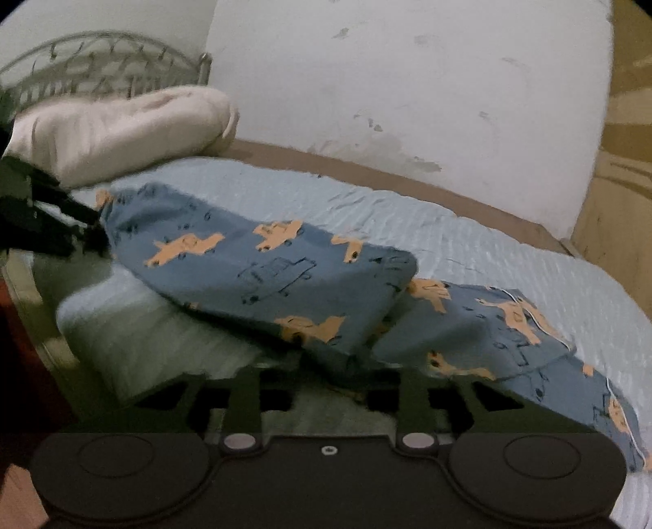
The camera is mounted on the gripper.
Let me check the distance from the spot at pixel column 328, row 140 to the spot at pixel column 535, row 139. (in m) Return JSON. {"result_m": 1.09}
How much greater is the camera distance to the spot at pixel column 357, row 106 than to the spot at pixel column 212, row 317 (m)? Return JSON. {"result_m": 1.19}
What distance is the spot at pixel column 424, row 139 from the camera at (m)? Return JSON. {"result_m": 1.34}
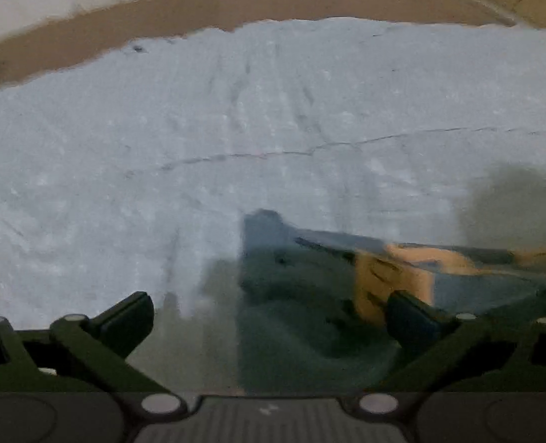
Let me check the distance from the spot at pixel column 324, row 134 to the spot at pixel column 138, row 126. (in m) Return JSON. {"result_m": 0.17}
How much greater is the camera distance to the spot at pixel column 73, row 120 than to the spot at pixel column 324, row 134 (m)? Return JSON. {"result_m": 0.05}
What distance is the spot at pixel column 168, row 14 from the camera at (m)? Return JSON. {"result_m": 0.80}
